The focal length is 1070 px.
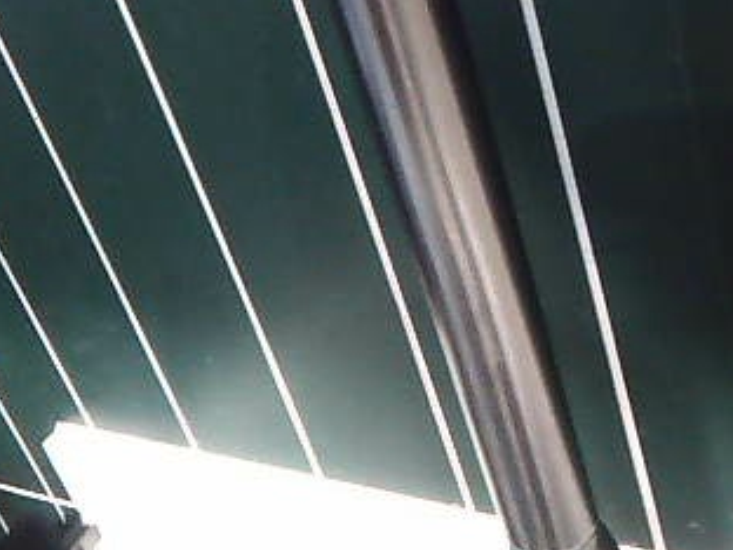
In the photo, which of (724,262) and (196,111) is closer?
(724,262)

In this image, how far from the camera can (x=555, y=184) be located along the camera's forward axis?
29.9cm

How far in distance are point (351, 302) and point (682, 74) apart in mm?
153

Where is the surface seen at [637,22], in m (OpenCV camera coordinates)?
(0.067, -0.062, 0.261)

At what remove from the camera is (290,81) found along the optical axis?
336 millimetres

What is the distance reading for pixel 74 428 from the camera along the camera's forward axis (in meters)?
0.549

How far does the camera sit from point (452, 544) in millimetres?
410

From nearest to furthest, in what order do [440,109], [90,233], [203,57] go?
[440,109] → [203,57] → [90,233]

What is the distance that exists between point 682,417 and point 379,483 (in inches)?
5.65

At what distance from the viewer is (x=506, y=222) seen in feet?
0.739

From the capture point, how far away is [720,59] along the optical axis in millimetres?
255

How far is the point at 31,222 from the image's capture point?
46.7 cm

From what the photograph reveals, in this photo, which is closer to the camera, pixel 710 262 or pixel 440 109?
pixel 440 109

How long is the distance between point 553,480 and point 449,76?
4.09 inches

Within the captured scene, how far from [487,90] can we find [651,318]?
3.20 inches

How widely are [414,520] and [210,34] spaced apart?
0.661 feet

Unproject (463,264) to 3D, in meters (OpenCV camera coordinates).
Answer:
(0.021, -0.002, 0.225)

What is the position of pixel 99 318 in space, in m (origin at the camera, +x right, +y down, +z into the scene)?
(-0.118, 0.019, 0.478)

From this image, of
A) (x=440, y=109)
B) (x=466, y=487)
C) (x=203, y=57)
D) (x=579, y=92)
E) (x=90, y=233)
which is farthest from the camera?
(x=90, y=233)

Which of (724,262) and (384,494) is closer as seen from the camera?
(724,262)

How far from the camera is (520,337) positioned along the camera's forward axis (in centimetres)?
23.6

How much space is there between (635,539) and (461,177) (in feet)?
0.641

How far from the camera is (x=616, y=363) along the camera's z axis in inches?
12.66
